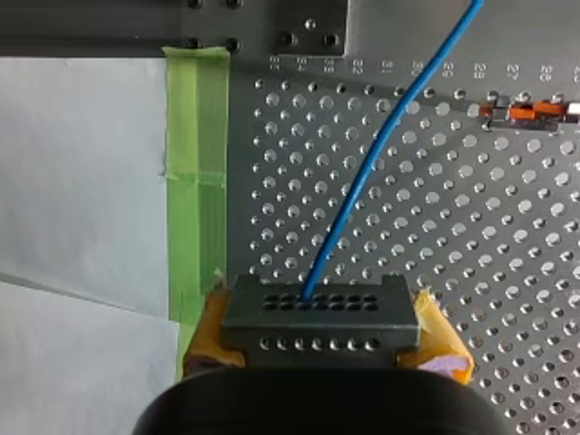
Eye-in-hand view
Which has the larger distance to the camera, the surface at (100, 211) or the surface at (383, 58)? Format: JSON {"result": "surface at (100, 211)"}
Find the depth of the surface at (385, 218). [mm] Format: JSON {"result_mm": 387}
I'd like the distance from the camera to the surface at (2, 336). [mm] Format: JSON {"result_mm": 523}
